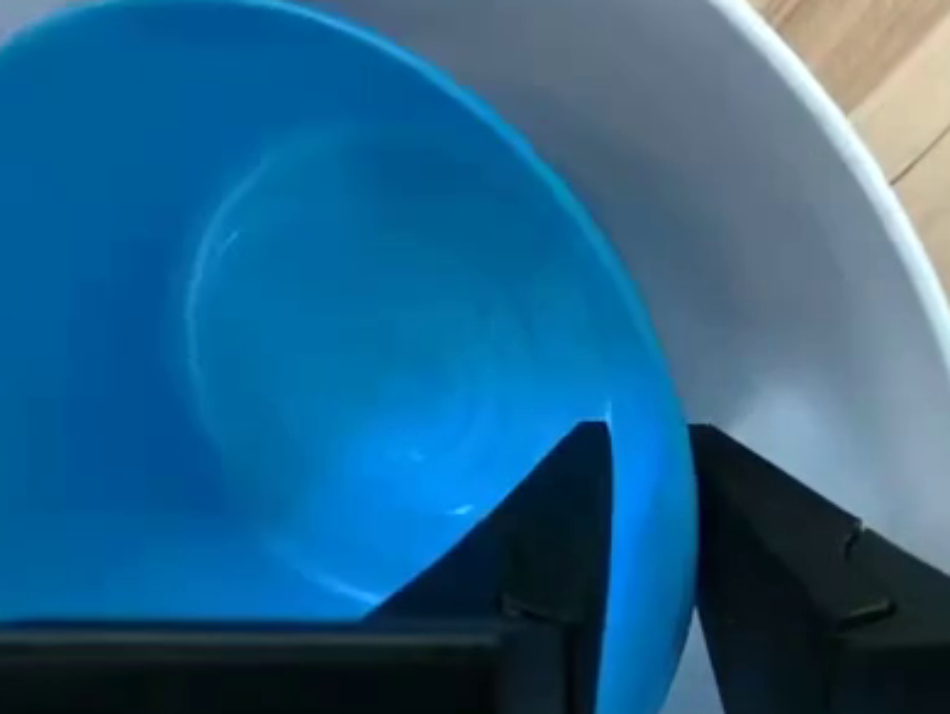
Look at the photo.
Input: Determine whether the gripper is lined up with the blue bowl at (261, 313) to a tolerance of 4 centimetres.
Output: No
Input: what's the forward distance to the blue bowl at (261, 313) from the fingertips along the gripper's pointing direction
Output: Around 1.5 inches
